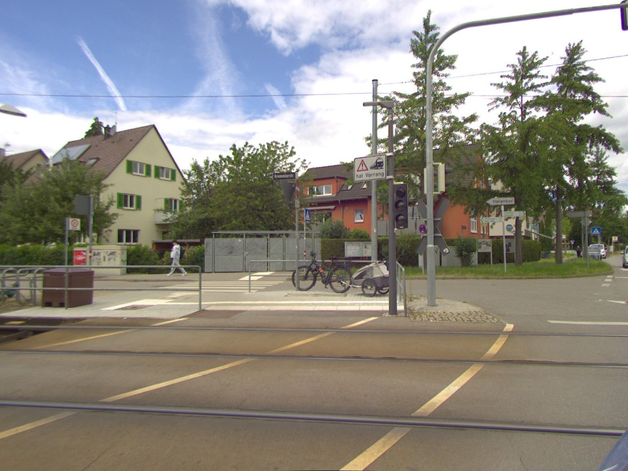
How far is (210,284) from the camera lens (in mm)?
15370

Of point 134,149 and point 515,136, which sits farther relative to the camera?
point 134,149

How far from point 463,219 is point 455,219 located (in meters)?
0.59

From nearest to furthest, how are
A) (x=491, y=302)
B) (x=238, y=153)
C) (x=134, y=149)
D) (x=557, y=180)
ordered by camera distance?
(x=491, y=302) < (x=557, y=180) < (x=238, y=153) < (x=134, y=149)

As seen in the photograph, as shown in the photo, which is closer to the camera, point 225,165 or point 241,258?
point 241,258

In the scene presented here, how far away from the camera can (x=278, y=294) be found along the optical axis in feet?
35.4

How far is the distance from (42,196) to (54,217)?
182 cm

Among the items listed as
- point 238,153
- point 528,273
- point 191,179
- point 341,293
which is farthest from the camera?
point 191,179

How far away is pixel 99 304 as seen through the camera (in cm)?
964

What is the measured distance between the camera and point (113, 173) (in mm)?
32262

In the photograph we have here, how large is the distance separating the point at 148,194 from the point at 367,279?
29939mm

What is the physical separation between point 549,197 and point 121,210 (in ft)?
104

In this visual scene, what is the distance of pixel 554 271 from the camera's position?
17.6 metres

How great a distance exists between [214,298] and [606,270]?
1944 cm

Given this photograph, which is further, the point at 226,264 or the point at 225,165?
the point at 225,165

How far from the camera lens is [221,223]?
86.7 feet

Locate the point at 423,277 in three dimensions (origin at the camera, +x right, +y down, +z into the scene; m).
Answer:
(4.89, 1.79, 17.17)

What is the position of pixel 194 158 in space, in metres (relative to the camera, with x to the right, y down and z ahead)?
(-8.49, -5.28, 28.13)

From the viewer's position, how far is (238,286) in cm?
1424

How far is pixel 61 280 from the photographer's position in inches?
371

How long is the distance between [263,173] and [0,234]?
643 inches

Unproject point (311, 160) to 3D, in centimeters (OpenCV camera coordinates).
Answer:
(-18, -529, 2864)

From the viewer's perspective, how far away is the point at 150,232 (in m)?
35.3
